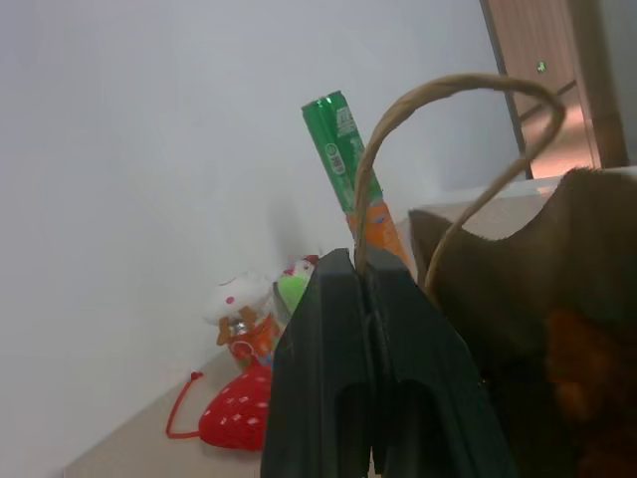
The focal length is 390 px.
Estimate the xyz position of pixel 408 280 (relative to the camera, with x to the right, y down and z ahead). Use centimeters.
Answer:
(1.7, 0.8, 7.6)

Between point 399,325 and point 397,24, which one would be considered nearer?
point 399,325

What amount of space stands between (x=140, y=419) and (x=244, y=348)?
0.636 feet

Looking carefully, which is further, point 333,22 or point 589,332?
point 333,22

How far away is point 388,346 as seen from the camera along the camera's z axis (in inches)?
2.47

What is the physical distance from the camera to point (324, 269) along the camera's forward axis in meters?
0.079

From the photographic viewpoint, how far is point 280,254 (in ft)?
2.167

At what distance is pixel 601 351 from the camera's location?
0.592 ft

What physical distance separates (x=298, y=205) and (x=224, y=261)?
16.3cm

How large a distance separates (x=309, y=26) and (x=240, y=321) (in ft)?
1.900

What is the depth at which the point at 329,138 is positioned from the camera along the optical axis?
0.468 m

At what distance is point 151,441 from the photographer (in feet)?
1.486

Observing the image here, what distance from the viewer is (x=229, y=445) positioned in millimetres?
377

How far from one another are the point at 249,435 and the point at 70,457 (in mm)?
274

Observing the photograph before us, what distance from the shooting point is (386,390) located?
62mm

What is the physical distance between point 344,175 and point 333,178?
15mm

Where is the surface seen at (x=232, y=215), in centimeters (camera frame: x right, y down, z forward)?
(-13.2, -3.7, 61.6)

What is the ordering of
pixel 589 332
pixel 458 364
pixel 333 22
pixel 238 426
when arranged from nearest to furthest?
pixel 458 364 → pixel 589 332 → pixel 238 426 → pixel 333 22

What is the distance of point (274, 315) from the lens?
1.537 feet

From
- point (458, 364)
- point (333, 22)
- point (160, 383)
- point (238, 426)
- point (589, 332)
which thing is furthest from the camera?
point (333, 22)

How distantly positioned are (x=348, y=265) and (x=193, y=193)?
54.1 centimetres

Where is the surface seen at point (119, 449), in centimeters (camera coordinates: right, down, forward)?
(-23.2, 24.6, 46.2)

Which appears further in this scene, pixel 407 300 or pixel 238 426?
pixel 238 426
